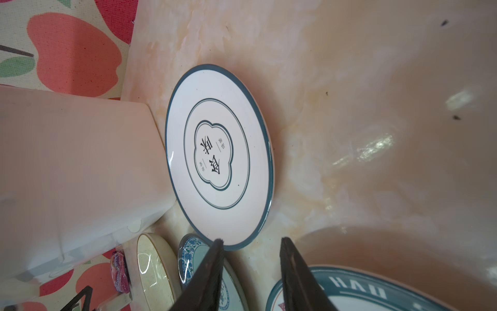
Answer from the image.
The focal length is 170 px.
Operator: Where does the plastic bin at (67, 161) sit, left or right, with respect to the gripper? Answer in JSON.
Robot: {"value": "left"}
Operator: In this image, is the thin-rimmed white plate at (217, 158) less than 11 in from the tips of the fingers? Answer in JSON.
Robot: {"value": true}
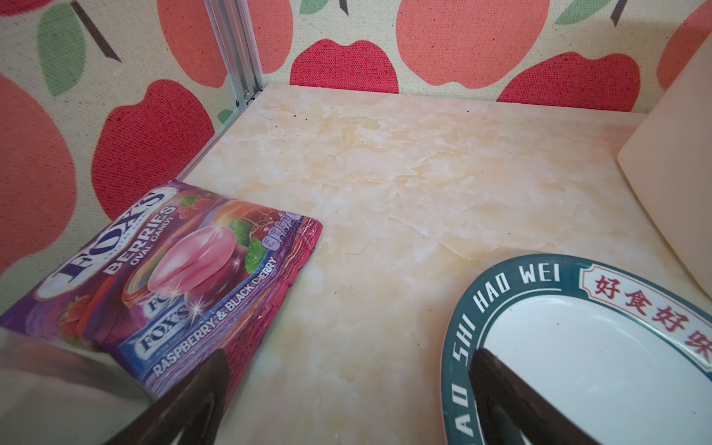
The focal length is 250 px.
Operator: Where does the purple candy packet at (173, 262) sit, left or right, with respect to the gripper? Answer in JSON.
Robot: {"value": "left"}
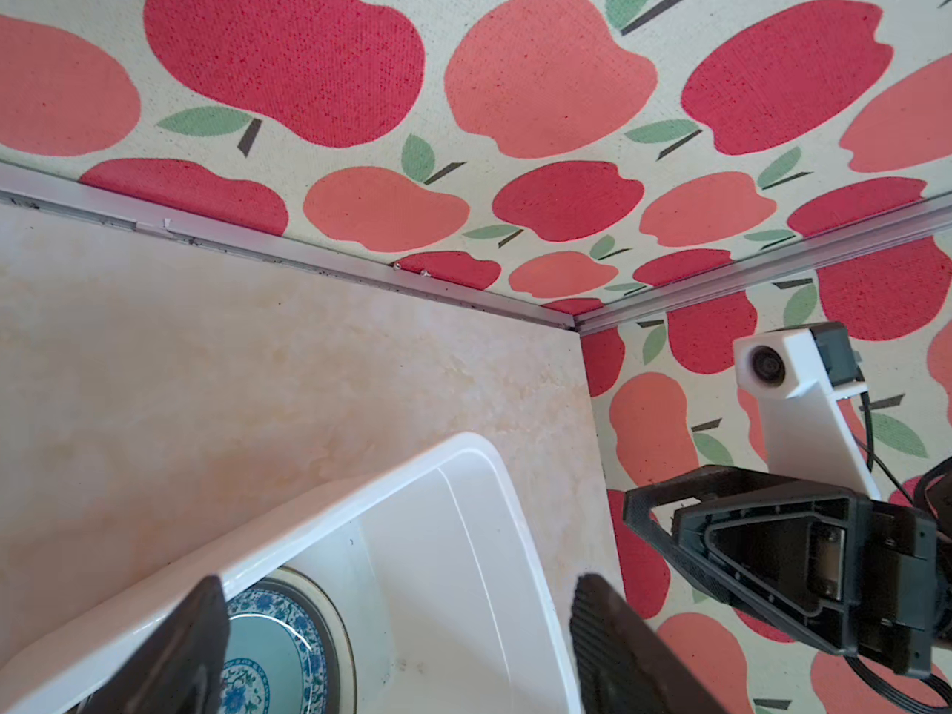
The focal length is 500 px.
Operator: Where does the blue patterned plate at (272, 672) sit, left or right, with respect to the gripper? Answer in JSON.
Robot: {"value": "left"}
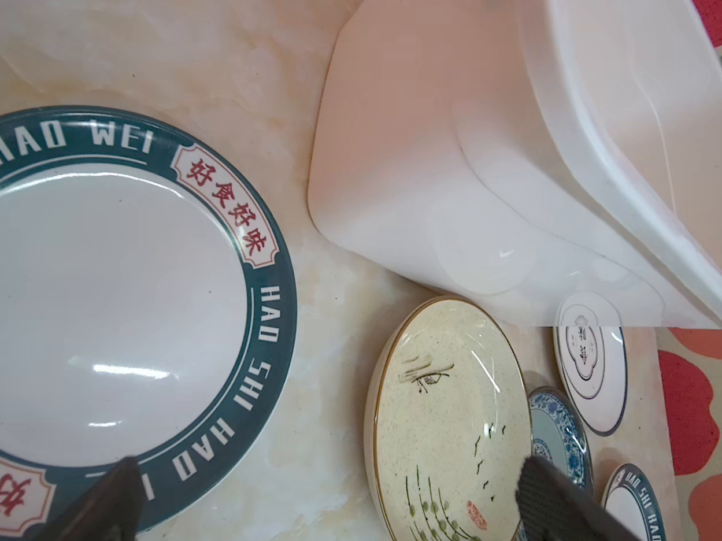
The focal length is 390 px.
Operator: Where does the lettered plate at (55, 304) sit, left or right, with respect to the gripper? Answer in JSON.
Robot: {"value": "left"}
